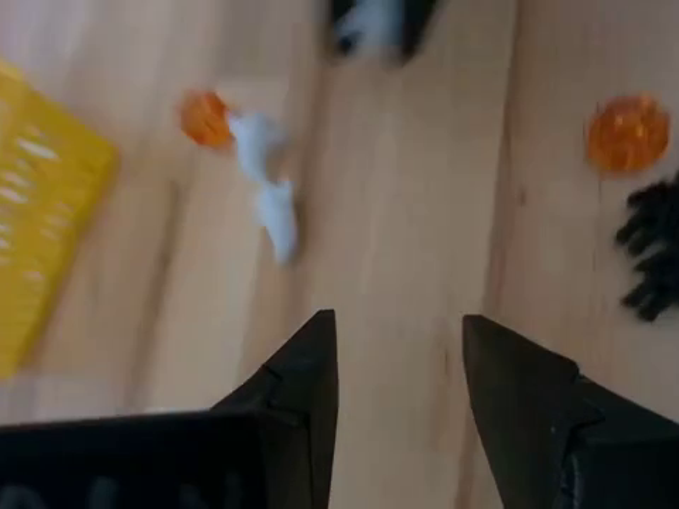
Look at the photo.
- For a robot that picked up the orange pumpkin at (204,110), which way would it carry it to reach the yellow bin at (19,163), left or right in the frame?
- Left.
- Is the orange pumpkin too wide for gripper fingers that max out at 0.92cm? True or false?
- True.
